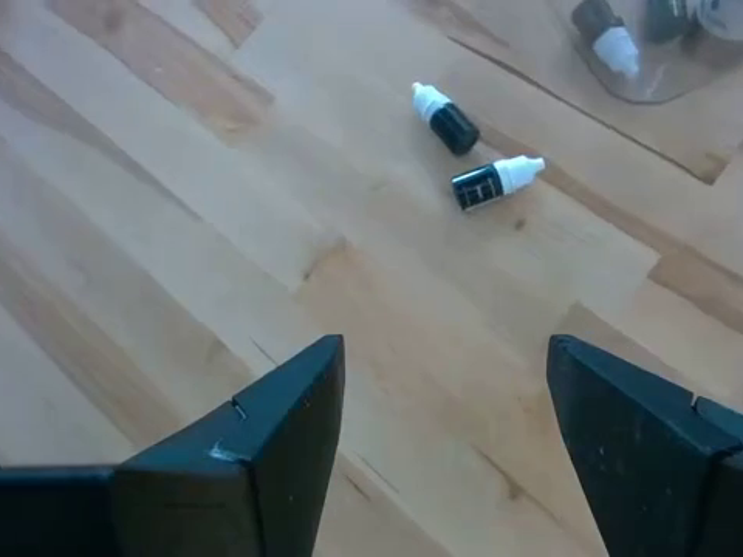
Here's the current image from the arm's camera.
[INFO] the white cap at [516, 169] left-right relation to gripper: right
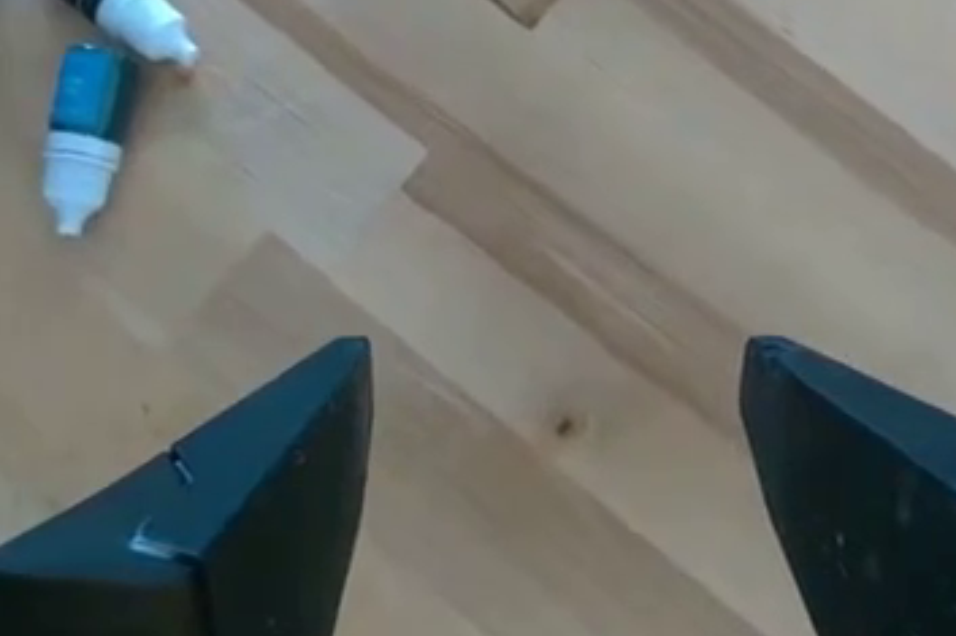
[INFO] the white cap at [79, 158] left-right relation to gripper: left
